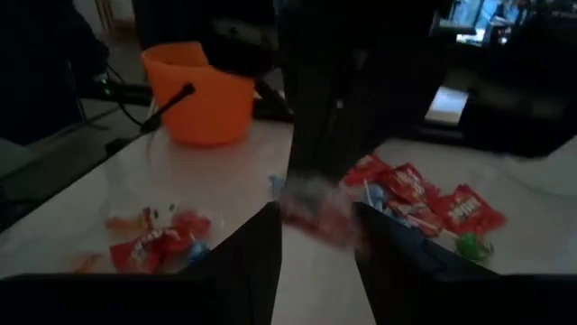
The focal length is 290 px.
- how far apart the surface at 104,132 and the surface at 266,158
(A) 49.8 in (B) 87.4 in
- (B) 87.4 in
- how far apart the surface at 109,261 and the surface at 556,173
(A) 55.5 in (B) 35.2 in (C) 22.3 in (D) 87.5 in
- (C) 22.3 in
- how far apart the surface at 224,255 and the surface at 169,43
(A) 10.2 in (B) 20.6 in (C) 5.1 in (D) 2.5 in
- (B) 20.6 in
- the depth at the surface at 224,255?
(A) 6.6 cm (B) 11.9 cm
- (A) 6.6 cm
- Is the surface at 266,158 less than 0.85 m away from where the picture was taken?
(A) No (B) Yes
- (B) Yes
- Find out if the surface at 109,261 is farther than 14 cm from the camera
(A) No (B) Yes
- (B) Yes
